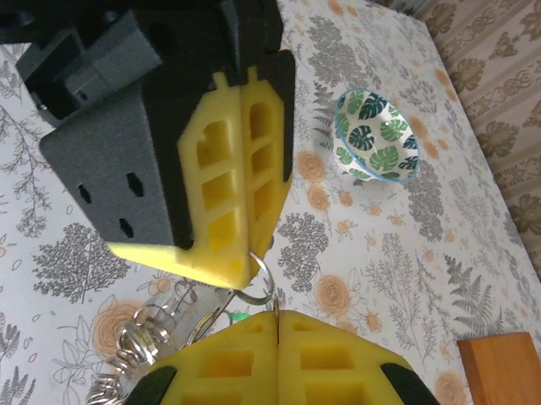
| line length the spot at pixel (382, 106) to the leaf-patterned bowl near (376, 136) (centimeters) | 3.8 |
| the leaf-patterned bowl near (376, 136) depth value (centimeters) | 42.9 |
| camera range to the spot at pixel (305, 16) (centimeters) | 50.0 |
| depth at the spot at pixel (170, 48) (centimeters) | 6.3 |
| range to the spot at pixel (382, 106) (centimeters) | 41.1 |
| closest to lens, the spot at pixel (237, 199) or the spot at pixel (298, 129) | spot at pixel (237, 199) |
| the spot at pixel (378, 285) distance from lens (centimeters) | 36.4 |
